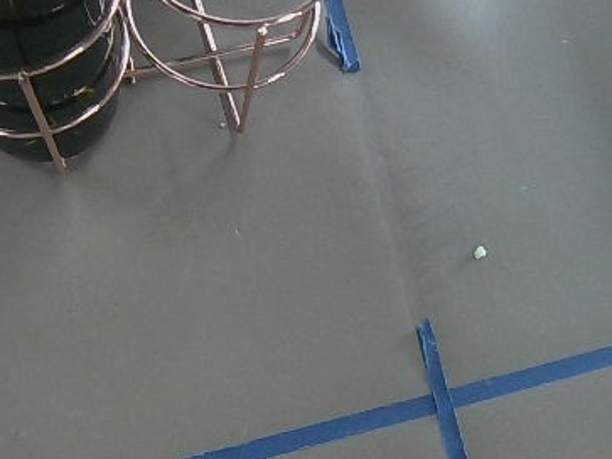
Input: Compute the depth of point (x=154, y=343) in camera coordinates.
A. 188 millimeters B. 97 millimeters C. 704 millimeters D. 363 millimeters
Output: D.
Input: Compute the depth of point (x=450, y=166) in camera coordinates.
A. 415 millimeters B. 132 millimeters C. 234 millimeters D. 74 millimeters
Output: A.
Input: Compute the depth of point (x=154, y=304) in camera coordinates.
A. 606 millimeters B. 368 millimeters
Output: B.
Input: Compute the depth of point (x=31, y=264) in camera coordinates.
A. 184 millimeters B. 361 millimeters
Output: B.
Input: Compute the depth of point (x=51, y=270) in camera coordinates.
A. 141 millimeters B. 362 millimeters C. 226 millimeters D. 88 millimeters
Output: B.
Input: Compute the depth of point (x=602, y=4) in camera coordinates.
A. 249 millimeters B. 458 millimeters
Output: B.
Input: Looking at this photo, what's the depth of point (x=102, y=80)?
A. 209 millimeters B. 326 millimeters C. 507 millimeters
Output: B.
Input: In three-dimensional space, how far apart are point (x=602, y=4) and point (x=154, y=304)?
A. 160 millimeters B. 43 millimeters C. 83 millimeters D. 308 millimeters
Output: D.
